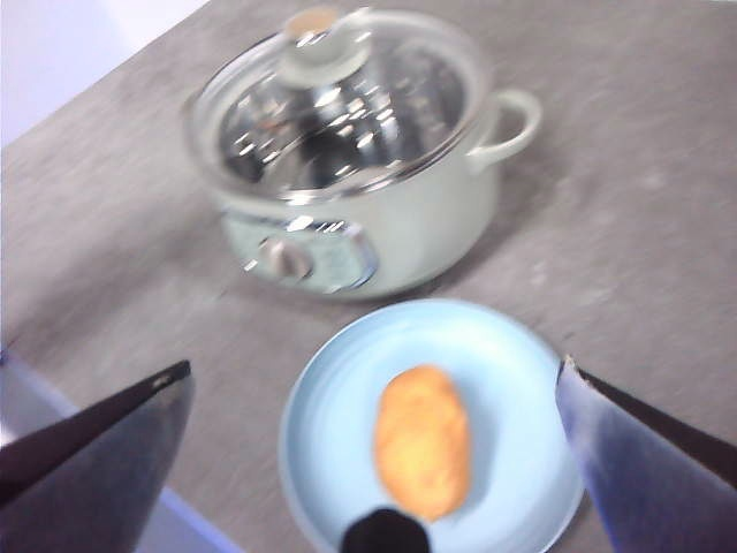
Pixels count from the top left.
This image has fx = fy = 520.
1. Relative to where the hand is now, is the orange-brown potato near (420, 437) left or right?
With the gripper as reference, the orange-brown potato near (420, 437) sits to the right.
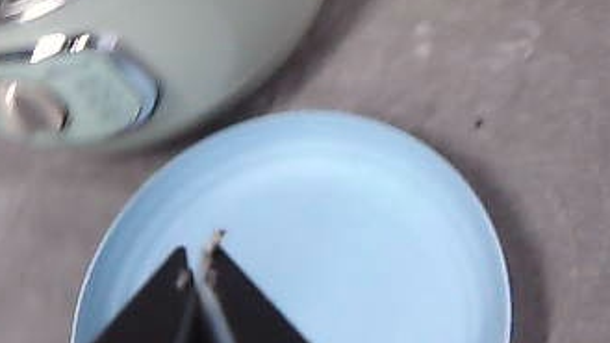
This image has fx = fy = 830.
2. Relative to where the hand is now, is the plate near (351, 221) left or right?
With the gripper as reference, the plate near (351, 221) sits to the right.
